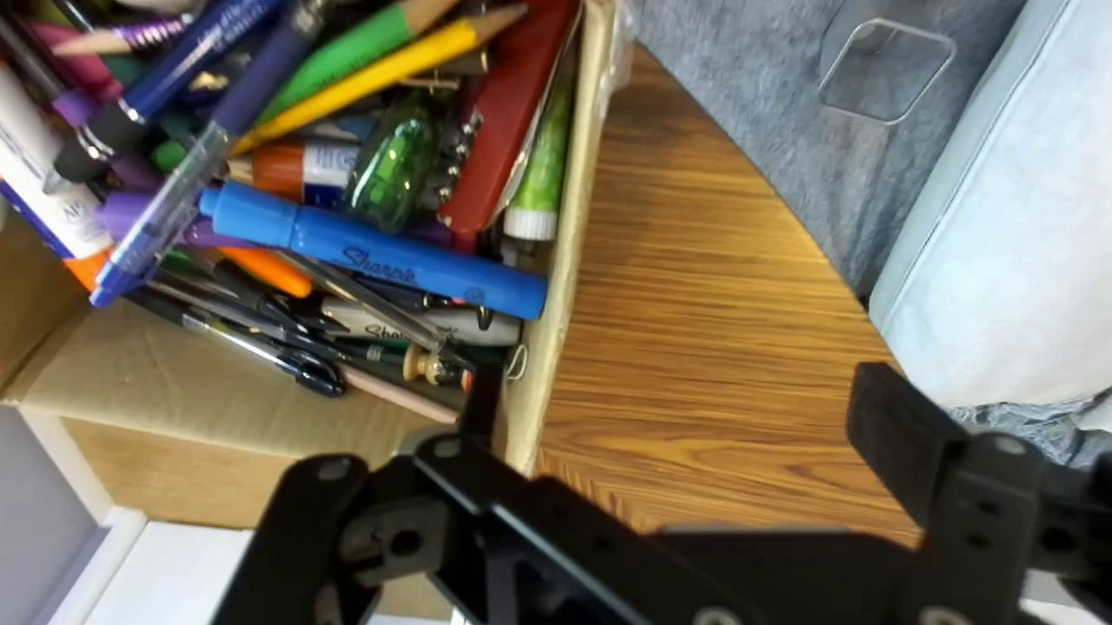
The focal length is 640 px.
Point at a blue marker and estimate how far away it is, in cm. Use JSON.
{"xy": [253, 215], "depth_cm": 20.6}
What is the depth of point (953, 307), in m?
0.675
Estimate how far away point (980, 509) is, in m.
0.091
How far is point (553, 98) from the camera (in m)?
0.214
